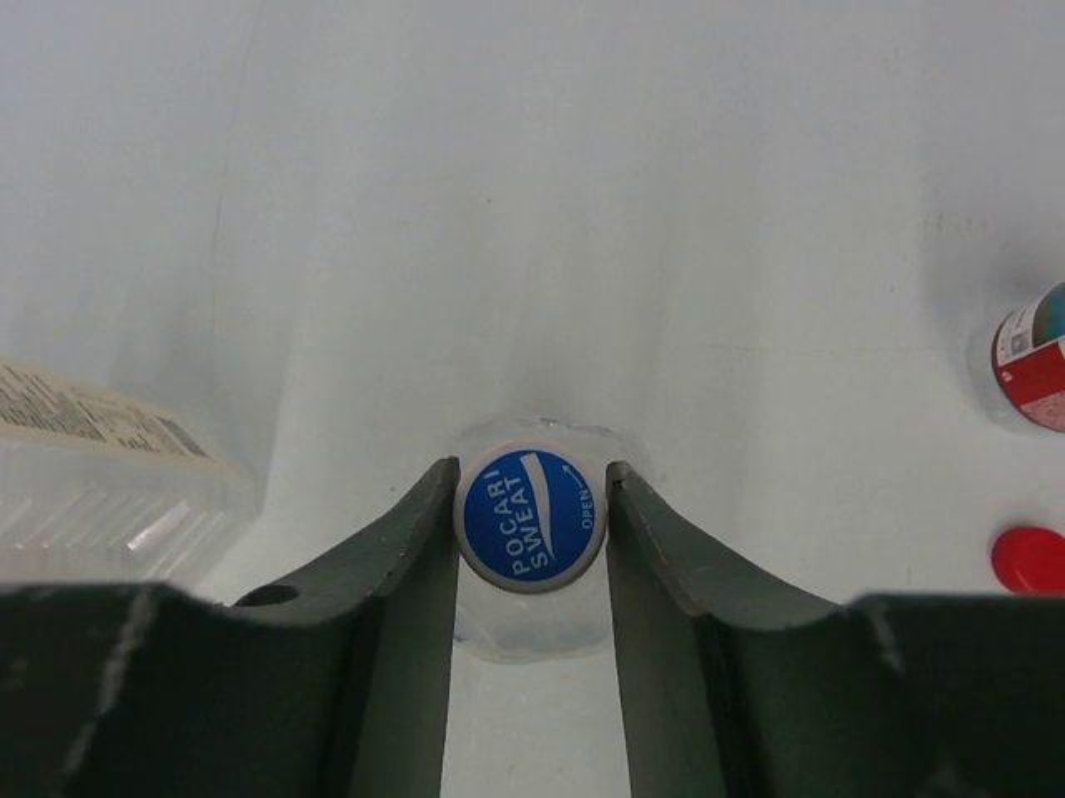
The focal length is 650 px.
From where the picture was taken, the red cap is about 29cm away.
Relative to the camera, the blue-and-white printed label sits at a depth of 12cm.
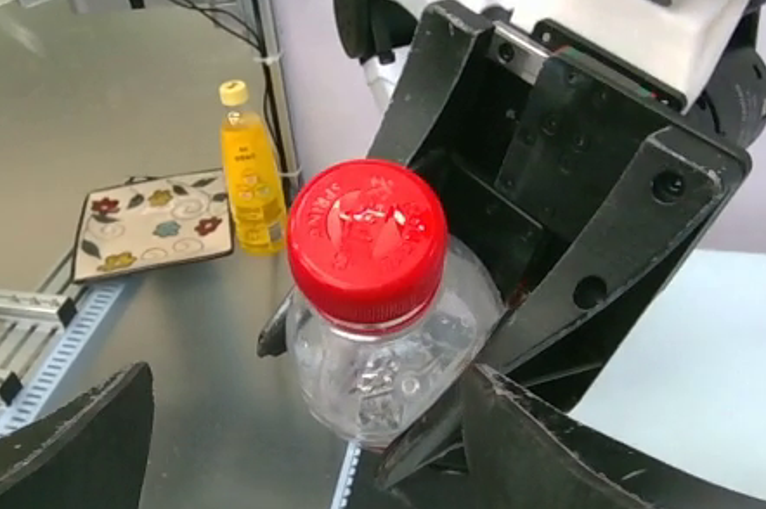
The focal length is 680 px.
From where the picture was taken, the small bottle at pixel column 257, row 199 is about 82cm away.
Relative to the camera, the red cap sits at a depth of 13cm.
